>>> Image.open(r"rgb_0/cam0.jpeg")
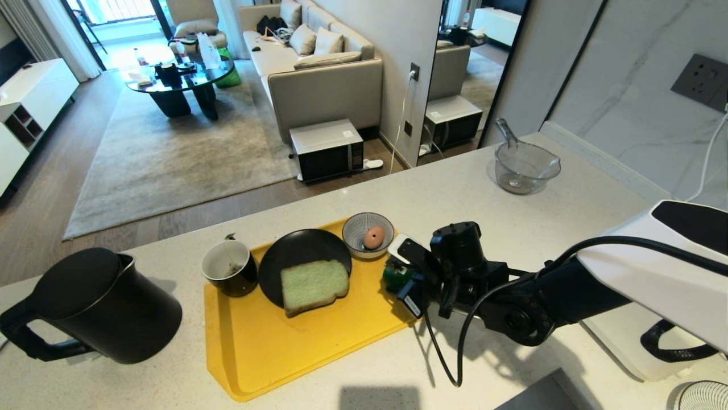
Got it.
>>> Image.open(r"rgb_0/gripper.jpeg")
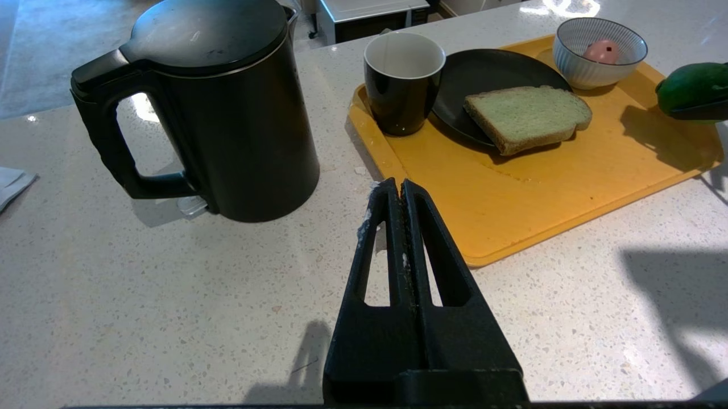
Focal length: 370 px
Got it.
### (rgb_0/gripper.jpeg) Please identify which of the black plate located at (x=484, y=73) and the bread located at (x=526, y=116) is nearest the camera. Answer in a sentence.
Between the black plate located at (x=484, y=73) and the bread located at (x=526, y=116), the lens is nearest to the bread.

